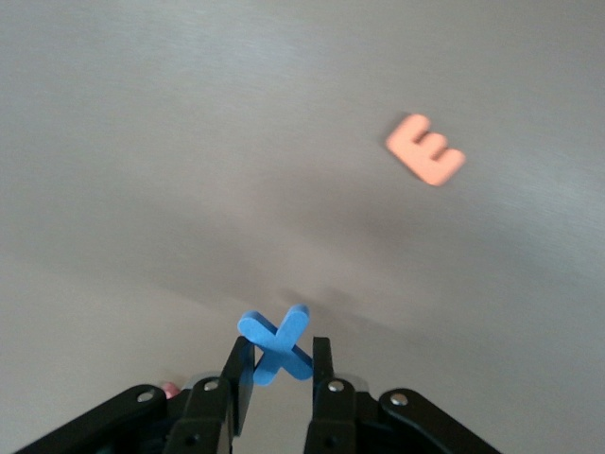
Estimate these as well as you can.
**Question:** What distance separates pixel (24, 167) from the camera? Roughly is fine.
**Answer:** 0.20 m.

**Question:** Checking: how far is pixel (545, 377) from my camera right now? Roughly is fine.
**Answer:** 0.20 m.

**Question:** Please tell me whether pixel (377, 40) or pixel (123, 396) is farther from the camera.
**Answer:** Pixel (377, 40).

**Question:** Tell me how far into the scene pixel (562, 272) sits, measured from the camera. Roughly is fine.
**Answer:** 0.19 m.

